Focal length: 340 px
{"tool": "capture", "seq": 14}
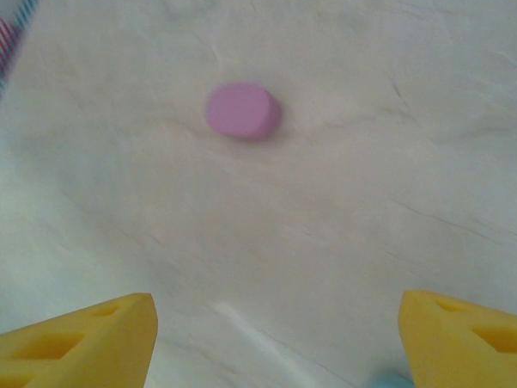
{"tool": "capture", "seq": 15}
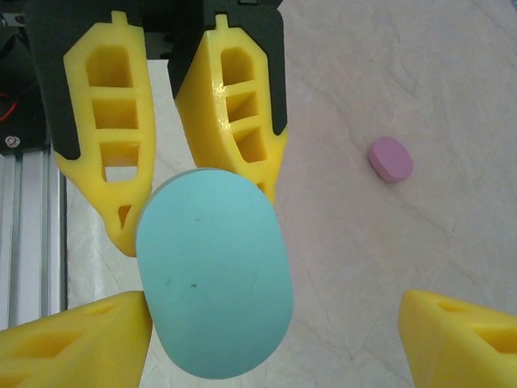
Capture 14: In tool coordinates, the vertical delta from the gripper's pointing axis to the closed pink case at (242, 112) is 0.8cm up.
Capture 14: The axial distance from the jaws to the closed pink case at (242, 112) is 18.3cm.
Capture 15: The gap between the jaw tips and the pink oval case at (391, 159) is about 35.8cm.
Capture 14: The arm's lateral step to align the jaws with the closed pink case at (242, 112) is 2.4cm to the left.
